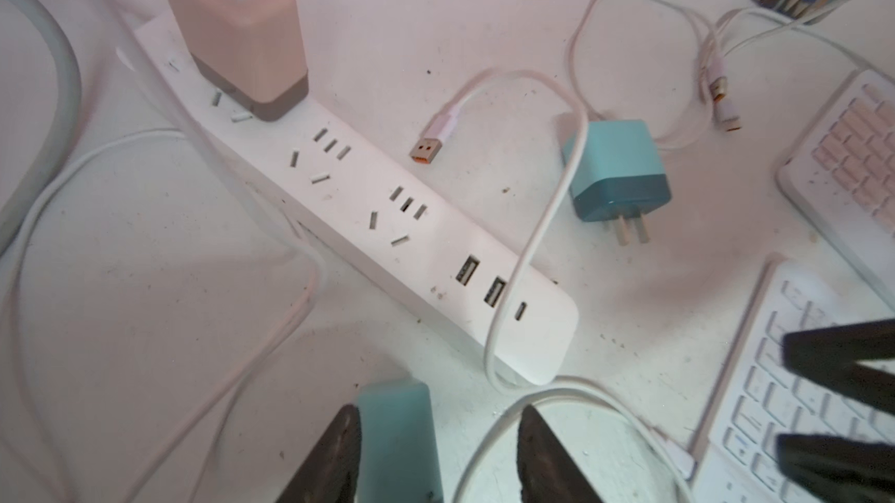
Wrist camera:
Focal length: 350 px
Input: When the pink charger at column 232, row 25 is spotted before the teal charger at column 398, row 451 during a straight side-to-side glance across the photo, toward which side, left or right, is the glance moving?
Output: right
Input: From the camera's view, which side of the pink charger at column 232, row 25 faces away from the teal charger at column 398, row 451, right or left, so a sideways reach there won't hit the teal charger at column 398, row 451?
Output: left
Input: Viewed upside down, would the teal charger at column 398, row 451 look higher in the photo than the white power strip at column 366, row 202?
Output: yes
